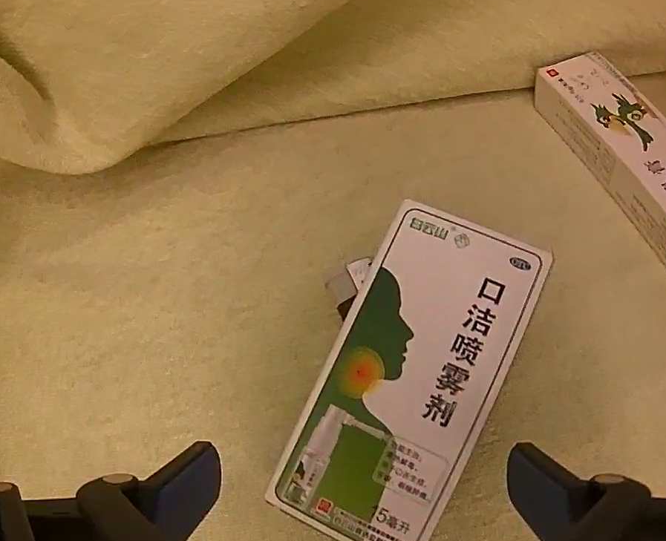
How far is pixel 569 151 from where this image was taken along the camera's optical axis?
0.773ft

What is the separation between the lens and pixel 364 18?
23.2cm

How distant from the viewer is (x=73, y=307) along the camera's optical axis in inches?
9.91

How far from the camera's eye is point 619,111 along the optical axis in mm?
212

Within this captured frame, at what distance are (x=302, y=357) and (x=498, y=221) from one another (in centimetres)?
10.0

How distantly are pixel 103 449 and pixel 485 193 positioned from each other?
0.201 metres

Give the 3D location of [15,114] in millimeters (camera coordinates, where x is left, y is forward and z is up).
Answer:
(153, 229, 78)

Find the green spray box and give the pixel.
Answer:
(413, 384)

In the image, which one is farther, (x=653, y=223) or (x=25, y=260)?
(x=25, y=260)

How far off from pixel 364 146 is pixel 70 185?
0.163 m

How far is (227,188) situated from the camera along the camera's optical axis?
264 mm

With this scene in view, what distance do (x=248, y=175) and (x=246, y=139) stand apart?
0.023 meters

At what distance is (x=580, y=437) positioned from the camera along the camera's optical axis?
181 millimetres

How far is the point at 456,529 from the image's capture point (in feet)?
0.581

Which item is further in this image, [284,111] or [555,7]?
[284,111]

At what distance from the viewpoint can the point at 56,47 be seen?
0.221m

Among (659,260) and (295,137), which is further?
(295,137)

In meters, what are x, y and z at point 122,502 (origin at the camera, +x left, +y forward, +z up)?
(0.038, 0.086, -0.040)
